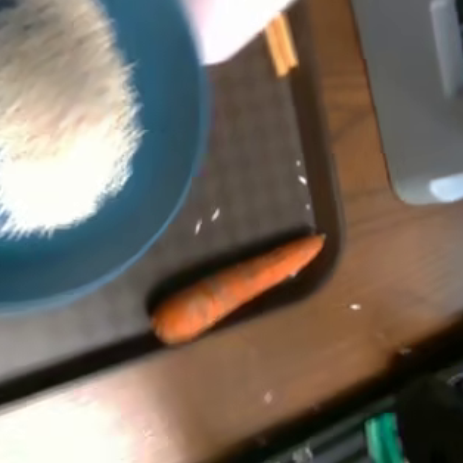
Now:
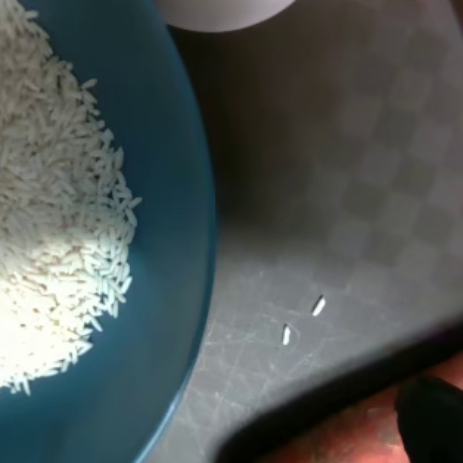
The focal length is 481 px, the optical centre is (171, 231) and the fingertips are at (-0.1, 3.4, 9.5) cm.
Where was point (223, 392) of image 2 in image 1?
[159, 259]
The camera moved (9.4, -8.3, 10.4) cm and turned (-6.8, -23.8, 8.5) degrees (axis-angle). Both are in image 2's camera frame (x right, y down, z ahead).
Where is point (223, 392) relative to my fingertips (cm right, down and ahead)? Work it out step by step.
In image 1: (159, 259)
Lens distortion: small
Corrected for the turn = (159, 259) rotated by (6.8, 23.8, -8.5) degrees = (369, 187)
Disparity in y = 187 − 392 = -205 px
Pixels from centre = 187 − 231 = -44 px
Depth = (focal length × move down − pixels from centre × move ahead) / disparity = (481 × (-8.3) − (-44) × 10.4) / (-205) = (-3992.3 − (-457.6)) / (-205) = -3534.7 / (-205) = 17.2 cm
Right of the camera = (x − centre x) × depth / focal length = (223 − 171) × 17.2 / 481 = 1.9 cm
Down from the camera = (y − centre y) × depth / focal length = (392 − 231) × 17.2 / 481 = 5.8 cm
Offset = (right, down, depth) − fingertips = (1.9, 5.8, 17.2) − (-0.1, 3.4, 9.5) = (2.0, 2.4, 7.7) cm
Is that point where the fingertips would close? no
